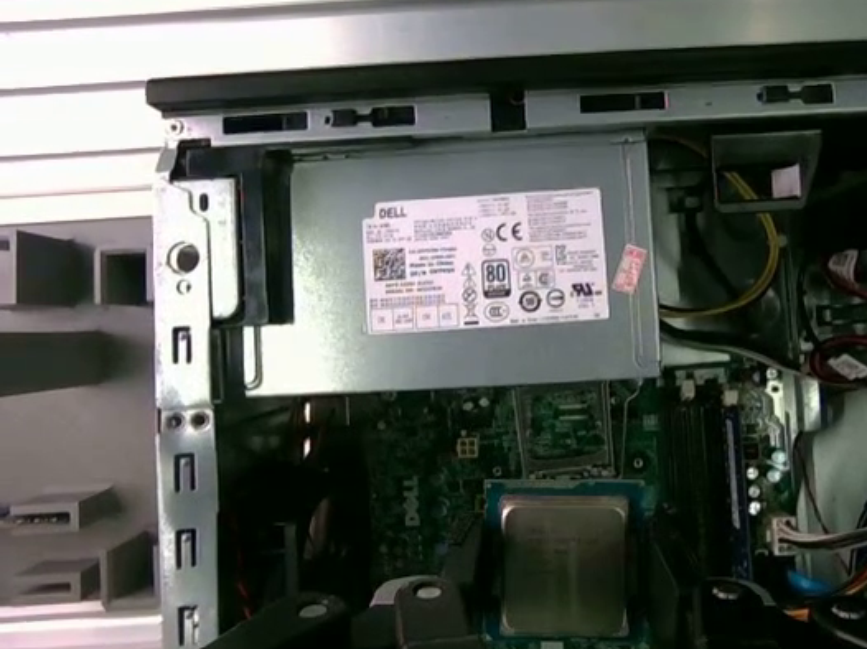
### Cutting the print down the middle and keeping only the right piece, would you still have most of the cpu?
Yes

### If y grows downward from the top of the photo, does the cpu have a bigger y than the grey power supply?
Yes

